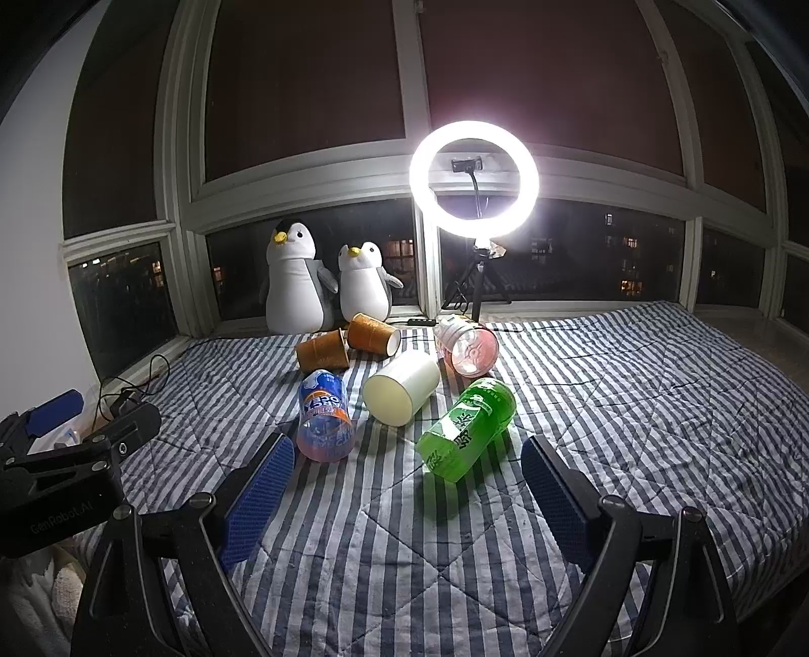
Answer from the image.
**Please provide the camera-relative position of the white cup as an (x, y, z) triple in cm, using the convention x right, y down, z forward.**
(-0.7, 4.7, 37.3)

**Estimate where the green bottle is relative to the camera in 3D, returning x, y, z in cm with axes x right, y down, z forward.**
(4.7, 8.6, 28.3)

